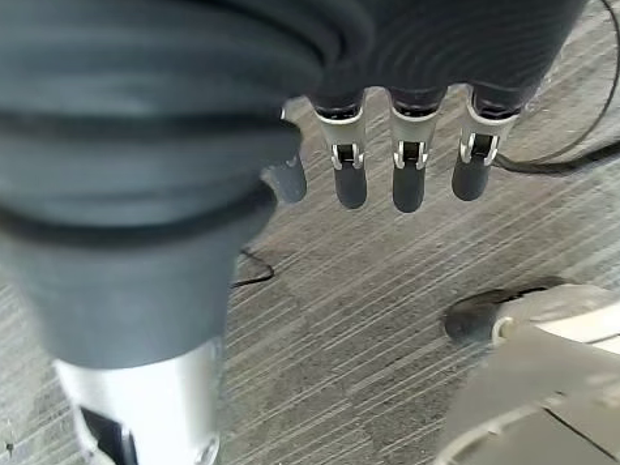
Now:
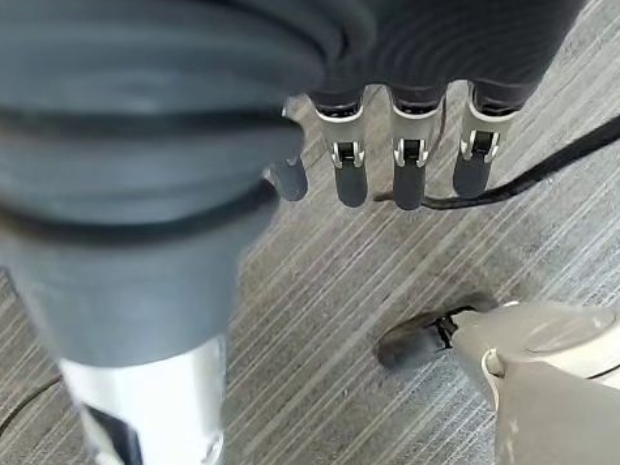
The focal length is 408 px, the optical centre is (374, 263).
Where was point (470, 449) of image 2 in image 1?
hidden
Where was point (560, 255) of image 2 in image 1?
out of view
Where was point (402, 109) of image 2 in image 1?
on the gripper
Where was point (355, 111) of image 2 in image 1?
on the gripper
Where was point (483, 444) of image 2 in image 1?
hidden
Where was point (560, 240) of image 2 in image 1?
out of view
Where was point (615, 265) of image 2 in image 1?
out of view
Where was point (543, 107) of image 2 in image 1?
out of view
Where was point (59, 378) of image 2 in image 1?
hidden
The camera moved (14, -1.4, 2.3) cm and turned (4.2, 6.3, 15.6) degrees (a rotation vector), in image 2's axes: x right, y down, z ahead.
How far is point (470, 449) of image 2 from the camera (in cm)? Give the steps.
Same point in image 1: hidden, so can't triangulate
Depth ≈ 58.5 cm
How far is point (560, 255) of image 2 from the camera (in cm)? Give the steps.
Same point in image 1: out of view, so can't triangulate
Depth ≈ 58.0 cm
